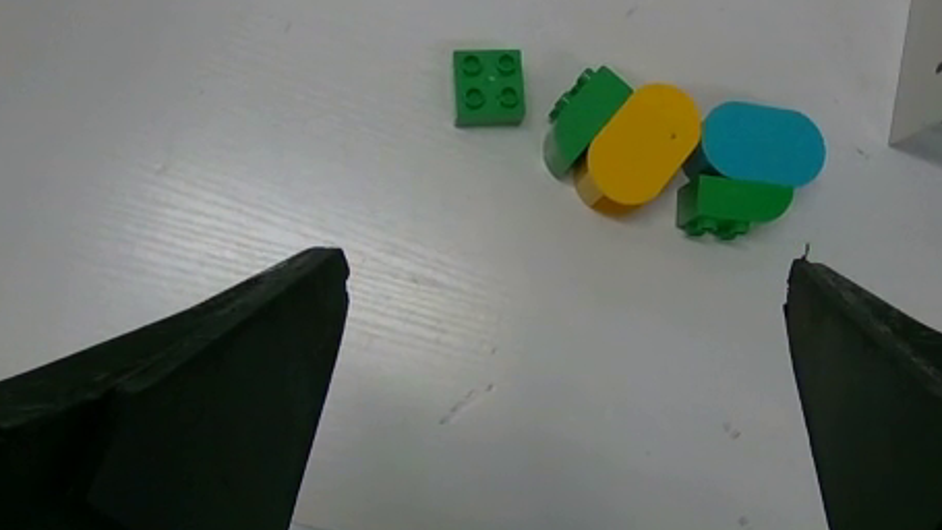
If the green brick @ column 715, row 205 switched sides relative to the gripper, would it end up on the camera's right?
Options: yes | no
no
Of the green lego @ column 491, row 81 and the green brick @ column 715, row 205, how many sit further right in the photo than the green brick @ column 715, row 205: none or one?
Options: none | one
none
